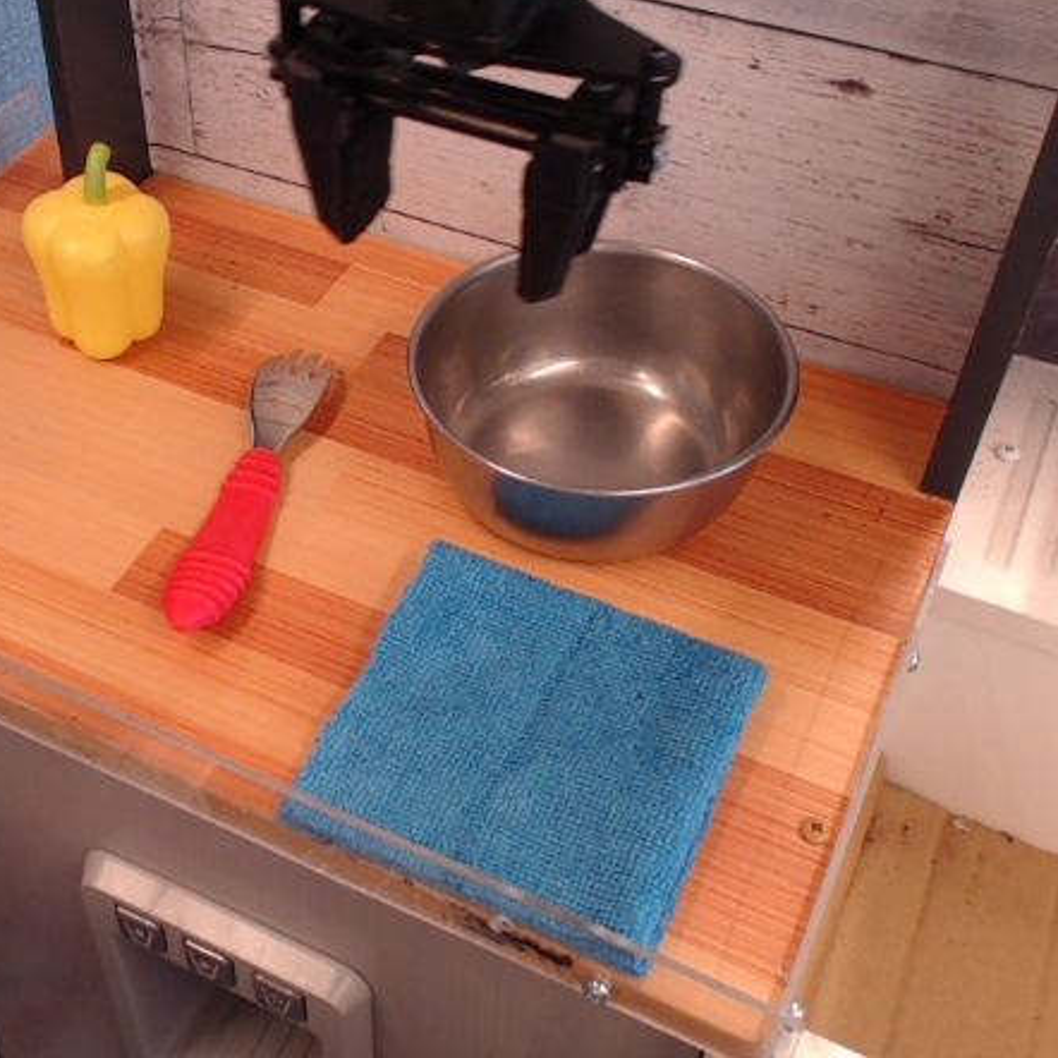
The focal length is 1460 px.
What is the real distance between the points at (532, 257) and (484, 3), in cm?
6.5
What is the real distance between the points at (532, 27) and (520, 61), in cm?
1.2
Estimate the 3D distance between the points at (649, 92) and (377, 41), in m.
0.075
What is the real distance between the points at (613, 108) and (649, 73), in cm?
1.4
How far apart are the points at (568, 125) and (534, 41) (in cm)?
2.0
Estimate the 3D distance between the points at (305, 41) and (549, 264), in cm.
8.0
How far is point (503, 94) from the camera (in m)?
0.341
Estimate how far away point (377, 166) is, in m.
0.382
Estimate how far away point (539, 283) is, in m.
0.359
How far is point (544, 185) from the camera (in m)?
0.335
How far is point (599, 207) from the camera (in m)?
0.362
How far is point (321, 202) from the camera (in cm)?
37.6
